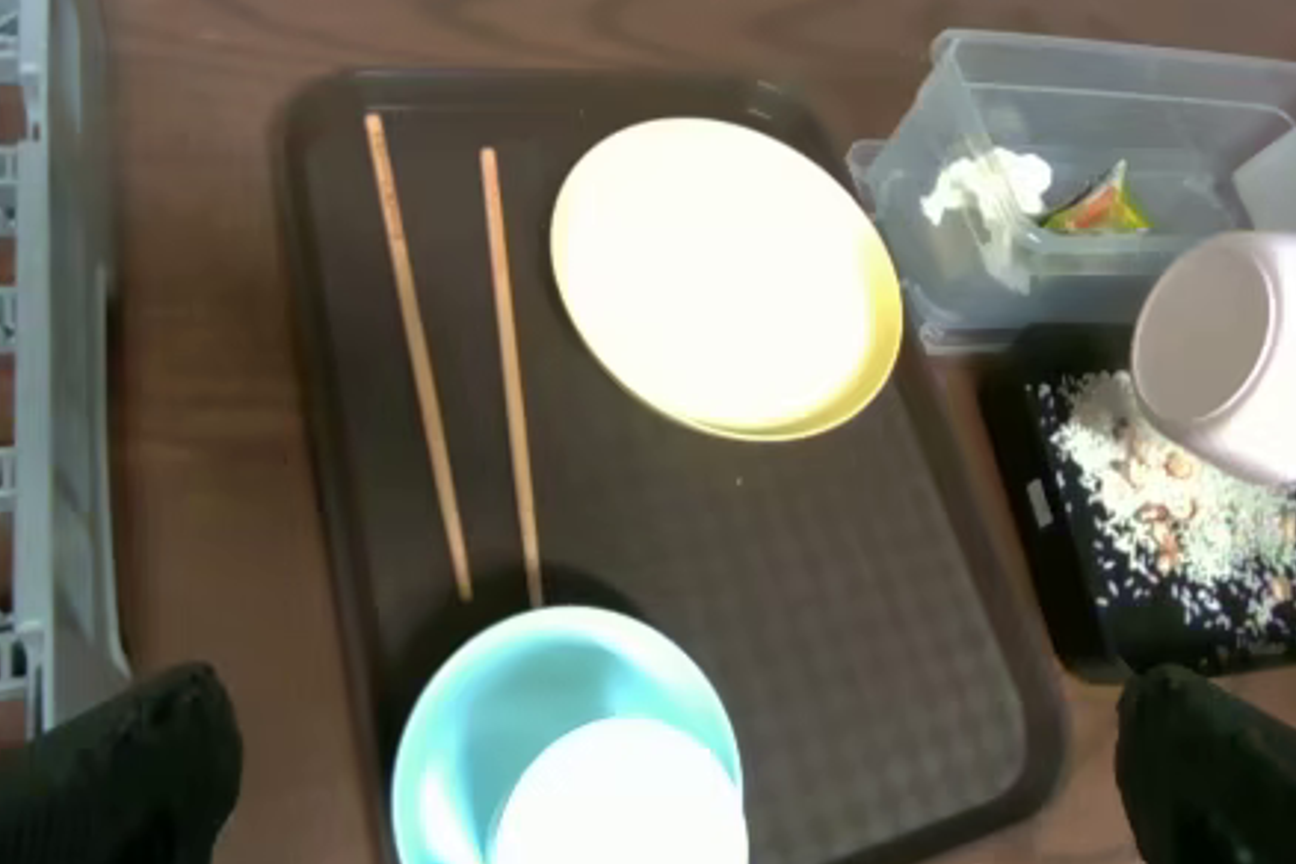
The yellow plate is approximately 0.19 m in width.
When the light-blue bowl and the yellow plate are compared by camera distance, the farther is the yellow plate.
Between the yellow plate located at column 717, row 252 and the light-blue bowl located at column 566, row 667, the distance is 0.24 m.
